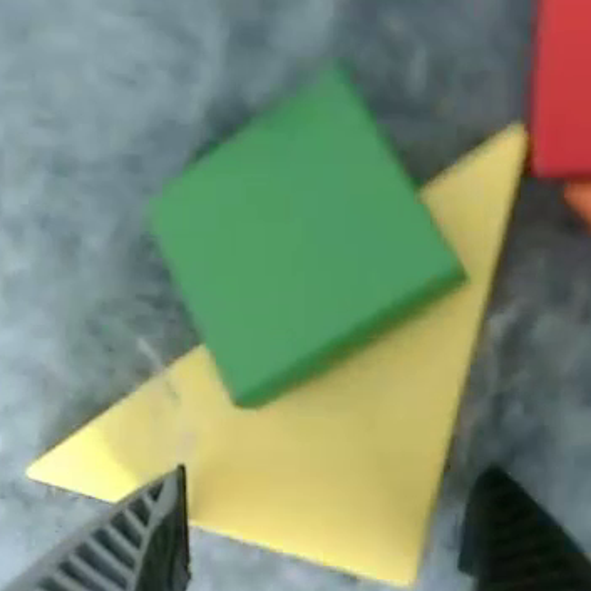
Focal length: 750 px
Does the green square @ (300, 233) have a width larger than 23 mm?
yes
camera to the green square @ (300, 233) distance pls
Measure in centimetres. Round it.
11 cm
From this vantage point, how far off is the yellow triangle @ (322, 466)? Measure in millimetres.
124 mm
